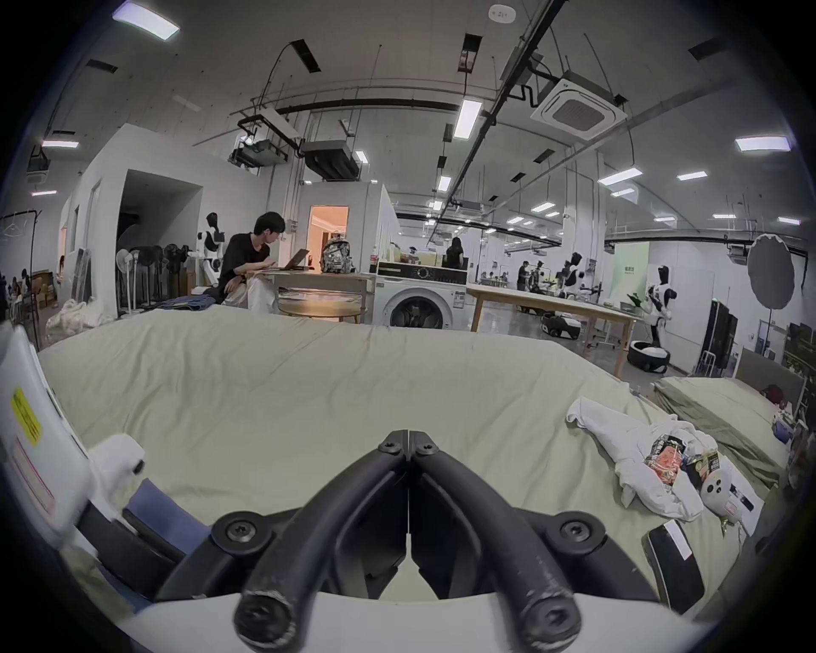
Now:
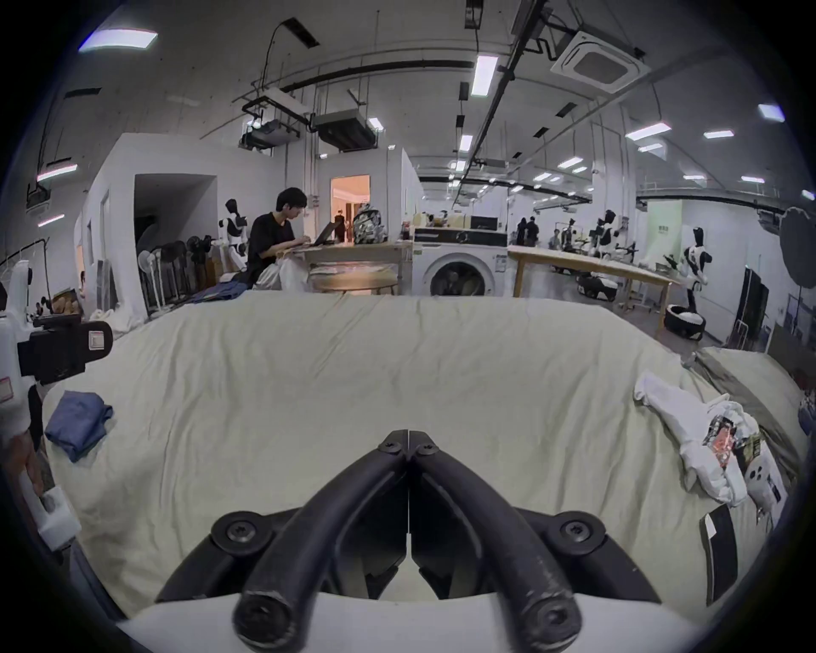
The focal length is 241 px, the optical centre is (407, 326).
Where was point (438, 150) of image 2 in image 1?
[417, 188]
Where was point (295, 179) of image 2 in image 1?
[277, 202]
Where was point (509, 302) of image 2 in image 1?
[457, 334]
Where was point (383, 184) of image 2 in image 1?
[360, 217]
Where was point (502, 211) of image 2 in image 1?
[475, 251]
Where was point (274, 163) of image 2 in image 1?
[259, 183]
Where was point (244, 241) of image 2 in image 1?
[219, 257]
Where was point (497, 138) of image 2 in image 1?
[475, 181]
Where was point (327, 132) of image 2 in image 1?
[314, 160]
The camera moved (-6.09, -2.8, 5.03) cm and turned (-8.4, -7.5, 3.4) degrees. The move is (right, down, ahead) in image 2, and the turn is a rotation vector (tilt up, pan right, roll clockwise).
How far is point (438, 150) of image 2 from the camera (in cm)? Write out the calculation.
Same point in image 1: (417, 188)
Lens distortion: too large to triangulate
Depth ~ 669.0 cm
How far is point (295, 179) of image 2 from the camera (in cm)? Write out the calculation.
Same point in image 1: (277, 202)
Lens distortion: too large to triangulate
Depth ~ 500.5 cm
